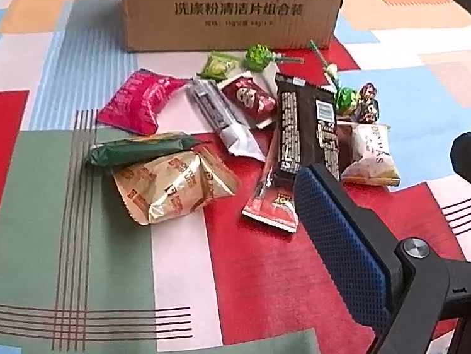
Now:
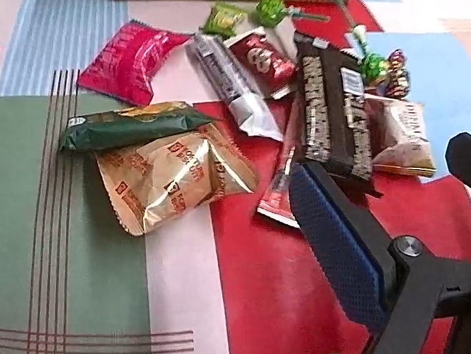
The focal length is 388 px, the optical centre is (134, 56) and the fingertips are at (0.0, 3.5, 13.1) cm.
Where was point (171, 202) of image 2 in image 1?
[170, 202]
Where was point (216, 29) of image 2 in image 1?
[211, 74]
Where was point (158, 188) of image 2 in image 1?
[160, 192]
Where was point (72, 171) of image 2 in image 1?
[93, 183]
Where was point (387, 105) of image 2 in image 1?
[355, 128]
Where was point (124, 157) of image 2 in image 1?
[134, 171]
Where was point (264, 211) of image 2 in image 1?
[248, 214]
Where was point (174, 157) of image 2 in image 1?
[173, 169]
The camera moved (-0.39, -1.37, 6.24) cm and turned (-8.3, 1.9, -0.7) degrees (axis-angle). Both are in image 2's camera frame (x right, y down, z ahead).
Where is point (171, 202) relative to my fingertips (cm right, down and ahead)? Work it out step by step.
In image 1: (170, 202)
Lens distortion: small
Without the rotation = (170, 202) rotated by (8.3, -1.9, 0.7) degrees = (154, 141)
Shift in y = 141 − 202 = -61 px
Pixels from centre = 141 − 56 = 85 px
Depth = (focal length × move down − pixels from centre × move ahead) ÷ shift = (388 × (-1.37) − 85 × 6.24) ÷ (-61) = (-531.56 − 530.4) ÷ (-61) = -1061.96 ÷ (-61) = 17.4 cm
Right of the camera ≈ 1.7 cm
Down from the camera ≈ 6.9 cm
Offset = (right, down, depth) − fingertips = (1.7, 6.9, 17.4) − (0.0, 3.5, 13.1) = (1.7, 3.4, 4.3) cm
If I closed now, would that point be between the fingertips? no
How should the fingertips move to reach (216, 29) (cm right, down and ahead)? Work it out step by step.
In image 1: (211, 74)
Lens distortion: small
Without the rotation = (211, 74) rotated by (8.3, -1.9, 0.7) degrees = (198, 19)
Shift in x = 198 − 216 = -18 px
Pixels from centre = 198 − 134 = 64 px
Depth = (focal length × move right − pixels from centre × move ahead) ÷ shift = (388 × (-0.39) − 64 × 6.24) ÷ (-18) = (-151.32 − 399.36) ÷ (-18) = -550.68 ÷ (-18) = 30.6 cm
Right of the camera = (x − centre x) × depth ÷ focal length = (216 − 134) × 30.6 ÷ 388 = 6.5 cm
Down from the camera = (y − centre y) × depth ÷ focal length = (29 − 56) × 30.6 ÷ 388 = -2.1 cm
Offset = (right, down, depth) − fingertips = (6.5, -2.1, 30.6) − (0.0, 3.5, 13.1) = (6.5, -5.6, 17.5) cm
If I closed now, would that point be between the fingertips? no
